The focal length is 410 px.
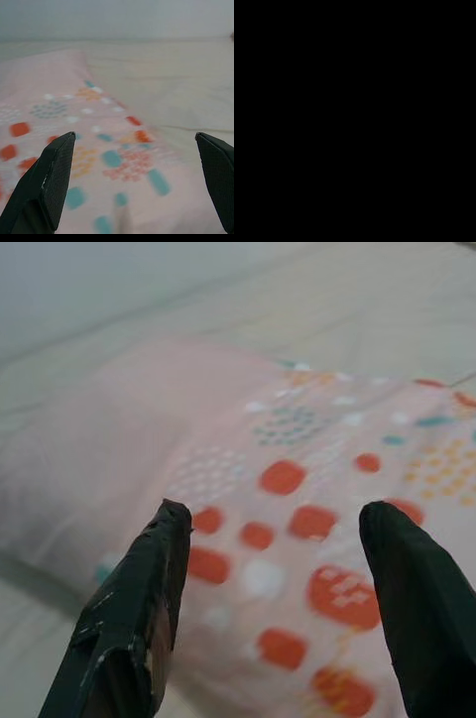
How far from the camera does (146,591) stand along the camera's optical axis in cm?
7.0

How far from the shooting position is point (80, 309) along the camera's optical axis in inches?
33.13

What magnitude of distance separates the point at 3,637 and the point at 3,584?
2.72 inches

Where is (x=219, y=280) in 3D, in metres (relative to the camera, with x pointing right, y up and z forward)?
(-0.042, 0.458, 0.928)

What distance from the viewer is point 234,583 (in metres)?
0.278

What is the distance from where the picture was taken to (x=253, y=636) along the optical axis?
0.882 feet

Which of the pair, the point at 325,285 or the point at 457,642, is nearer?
the point at 457,642

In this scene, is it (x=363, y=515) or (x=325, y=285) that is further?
(x=325, y=285)

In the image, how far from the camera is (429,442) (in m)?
0.311

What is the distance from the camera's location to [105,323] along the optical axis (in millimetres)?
876

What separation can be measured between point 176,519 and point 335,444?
0.246 metres

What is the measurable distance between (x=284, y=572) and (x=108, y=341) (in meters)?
0.723

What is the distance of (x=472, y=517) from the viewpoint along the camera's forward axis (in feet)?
0.870

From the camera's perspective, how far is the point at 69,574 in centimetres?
36.1

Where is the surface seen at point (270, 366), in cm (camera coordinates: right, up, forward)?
(3.3, 11.8, 42.5)

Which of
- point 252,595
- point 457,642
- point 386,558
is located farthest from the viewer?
point 252,595

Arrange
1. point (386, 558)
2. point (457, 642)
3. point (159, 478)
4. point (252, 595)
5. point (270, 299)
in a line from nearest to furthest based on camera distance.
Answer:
point (457, 642), point (386, 558), point (252, 595), point (159, 478), point (270, 299)

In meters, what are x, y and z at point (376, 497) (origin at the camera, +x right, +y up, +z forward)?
(0.095, -0.012, 0.281)

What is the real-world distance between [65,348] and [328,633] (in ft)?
2.663

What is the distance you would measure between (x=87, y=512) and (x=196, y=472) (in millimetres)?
103

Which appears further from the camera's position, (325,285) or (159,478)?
(325,285)

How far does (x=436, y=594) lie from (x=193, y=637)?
25.3cm

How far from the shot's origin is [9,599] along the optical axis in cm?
47.6
